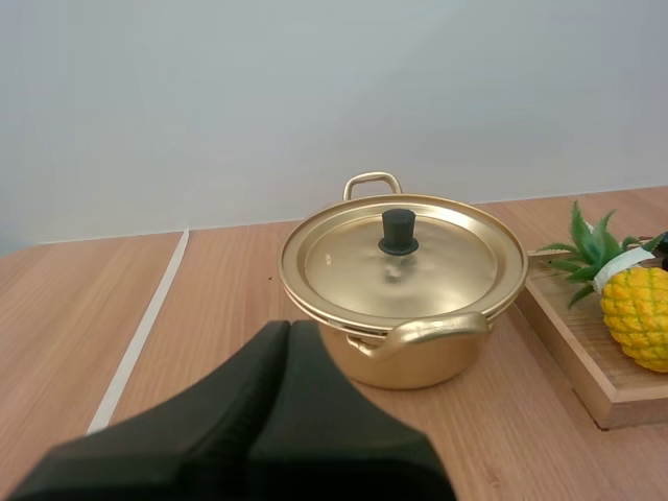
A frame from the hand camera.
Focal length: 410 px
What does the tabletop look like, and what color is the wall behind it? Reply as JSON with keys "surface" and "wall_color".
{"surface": "light brown wood-look", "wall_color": "pale gray"}

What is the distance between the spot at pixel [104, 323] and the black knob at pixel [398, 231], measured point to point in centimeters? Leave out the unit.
27.0

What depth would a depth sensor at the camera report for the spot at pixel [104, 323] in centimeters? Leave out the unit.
35.4

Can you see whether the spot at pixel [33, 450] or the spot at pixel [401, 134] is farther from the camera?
spot at pixel [401, 134]

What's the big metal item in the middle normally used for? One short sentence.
It's used for cooking food such as soup, stew or noodles.

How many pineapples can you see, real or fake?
Just one

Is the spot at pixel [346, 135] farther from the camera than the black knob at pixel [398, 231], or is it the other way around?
spot at pixel [346, 135]

